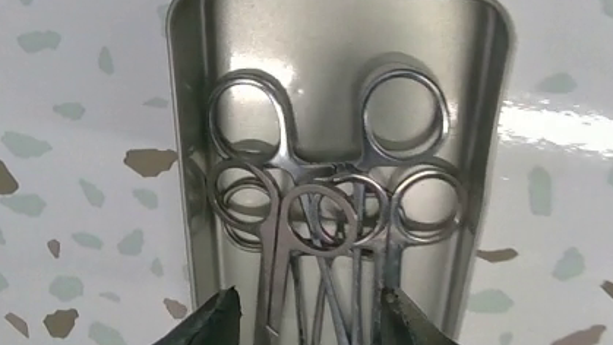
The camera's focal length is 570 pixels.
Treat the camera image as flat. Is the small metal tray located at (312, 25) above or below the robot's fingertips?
Above.
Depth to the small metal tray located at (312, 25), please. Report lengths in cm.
16.8cm.
